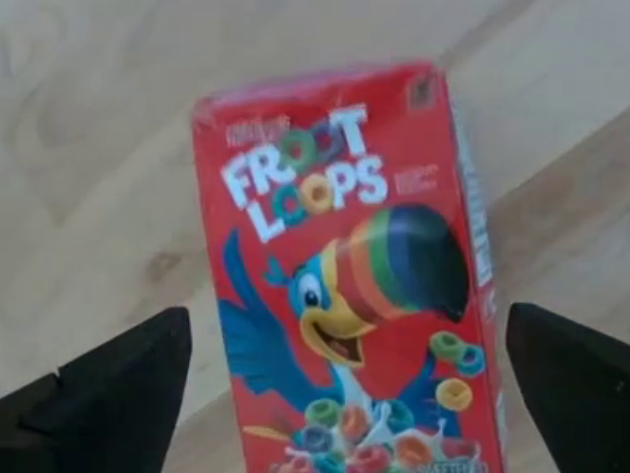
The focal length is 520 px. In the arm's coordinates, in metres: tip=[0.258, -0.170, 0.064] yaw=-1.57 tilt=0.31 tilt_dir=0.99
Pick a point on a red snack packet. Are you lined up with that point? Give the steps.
Red snack packet: at (346, 212)
Where the gripper would land: (369, 278)
Offset right in the picture ≈ -0.007 m
Offset up in the picture ≈ 0.018 m
Picture right, in the arm's axes = (cos(yaw), sin(yaw)) = (cos(-1.57), sin(-1.57)) = (0.001, -1.000)
Picture up, in the arm's axes = (-sin(yaw), cos(yaw)) = (1.000, 0.001)
Move = offset right * picture right + offset up * picture up = -0.007 * (0.001, -1.000) + 0.018 * (1.000, 0.001) = (0.018, 0.007) m
Goal = tip + move = (0.258, -0.170) + (0.018, 0.007) = (0.276, -0.163) m
Length of the move = sqrt(0.018^2 + 0.007^2) = 0.019 m
Lined up (within 0.02 m)? 0.019 < 0.02, so yes
